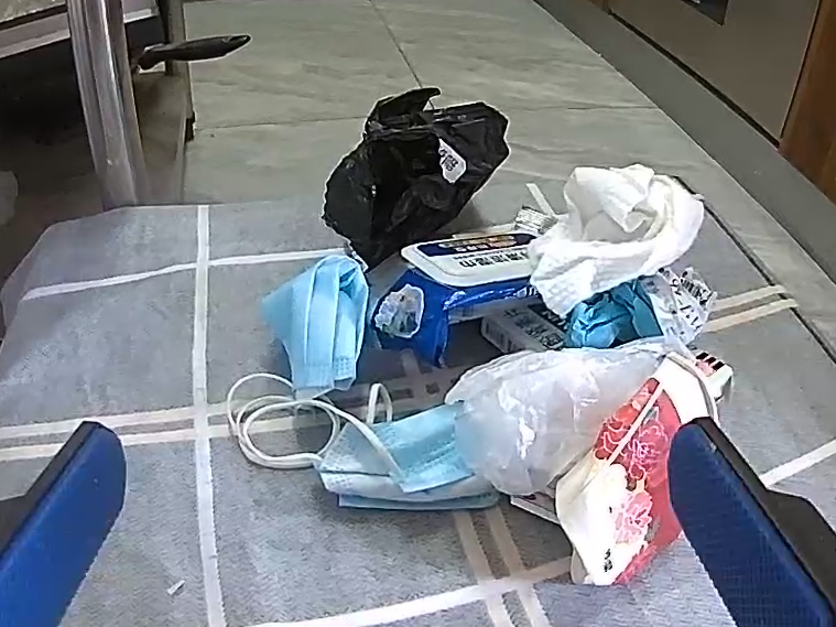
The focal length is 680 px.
Query: To separate the light blue face mask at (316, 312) from the blue wet-wipe packet at (463, 277) by inserting the gripper between them, on which side of the light blue face mask does it enter in the image, right or left?
Result: right
Query: Turn the picture upside down. Is the blue wet-wipe packet at (463, 277) now to the right or left of the light blue face mask?
Result: left
Query: After spinning the image half a turn, is the cloth at (628, 223) on the right-hand side?
Result: no
